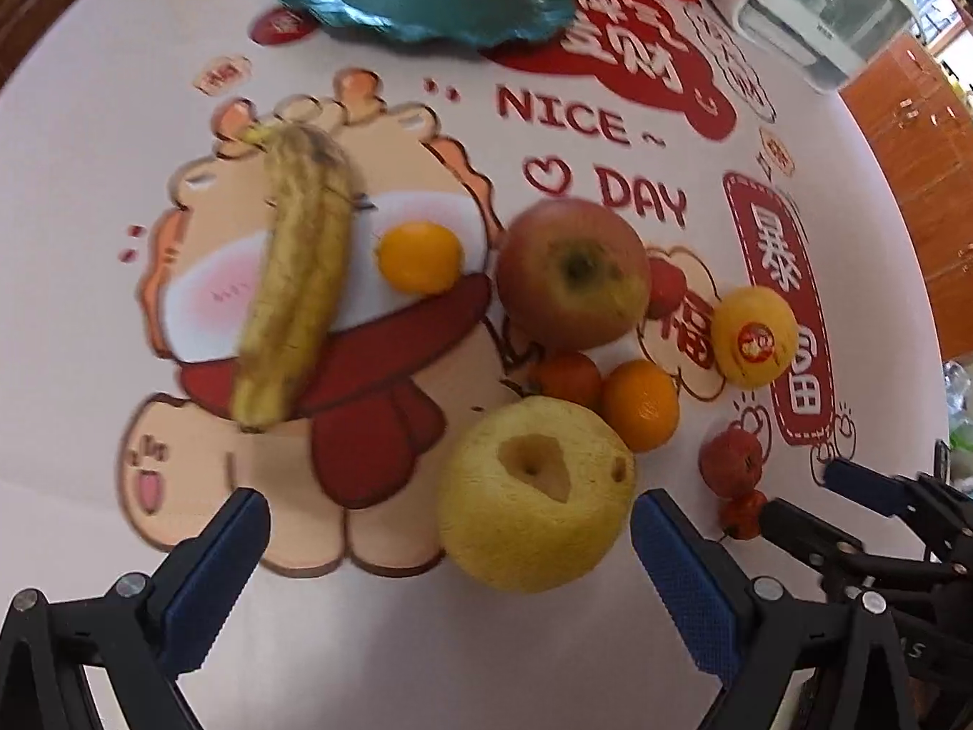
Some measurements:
Looking from the camera, should the label 'the spotted banana is on the left of the red apple' be rejected? Answer: no
If the spotted banana were moved halfway toward the red apple, would it then be right of the red apple in the camera's view? Answer: no
If each object's y is its pixel distance from the top edge of the image, which is nearer zero, the yellow pear or the spotted banana? Answer: the spotted banana
